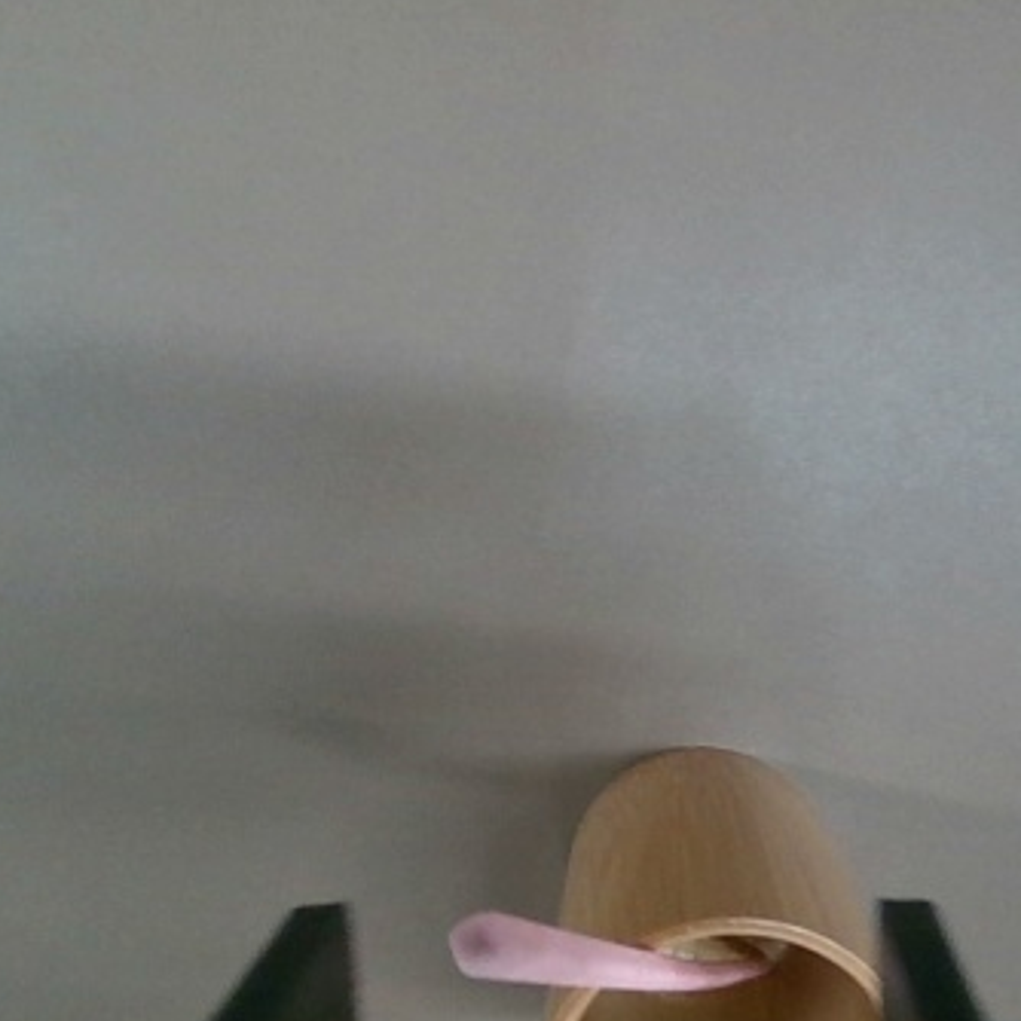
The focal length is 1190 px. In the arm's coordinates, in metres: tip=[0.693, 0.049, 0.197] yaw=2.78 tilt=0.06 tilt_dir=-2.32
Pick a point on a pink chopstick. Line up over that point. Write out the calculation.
Pink chopstick: pixel (579, 952)
Where the gripper would land: (637, 673)
Error right in the image ≈ -0.009 m
Error up in the image ≈ -0.026 m
Image right, in the arm's axes = (cos(yaw), sin(yaw)) = (cos(2.78), sin(2.78)) = (-0.935, 0.354)
Image up, in the arm's axes = (-sin(yaw), cos(yaw)) = (-0.354, -0.935)
Move = error right · image right + error up · image up = -0.009 · (-0.935, 0.354) + (-0.026) · (-0.354, -0.935) = (0.018, 0.021) m
New position = tip + move = (0.693, 0.049) + (0.018, 0.021) = (0.711, 0.070) m
Length of the move = √(0.018² + 0.021²) = 0.028 m
Lined up to begin with (within 0.02 m)? 0.028 ≥ 0.02, so no
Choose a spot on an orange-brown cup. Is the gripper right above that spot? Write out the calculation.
Orange-brown cup: pixel (686, 833)
Where the gripper would land: (637, 673)
Error right in the image ≈ 0.012 m
Error up in the image ≈ -0.027 m
Image right, in the arm's axes = (cos(yaw), sin(yaw)) = (cos(2.78), sin(2.78)) = (-0.935, 0.354)
Image up, in the arm's axes = (-sin(yaw), cos(yaw)) = (-0.354, -0.935)
Move = error right · image right + error up · image up = 0.012 · (-0.935, 0.354) + (-0.027) · (-0.354, -0.935) = (-0.002, 0.029) m
New position = tip + move = (0.693, 0.049) + (-0.002, 0.029) = (0.691, 0.078) m
Length of the move = √((-0.002)² + 0.029²) = 0.029 m
Lined up (within 0.02 m)? 0.029 ≥ 0.02, so no
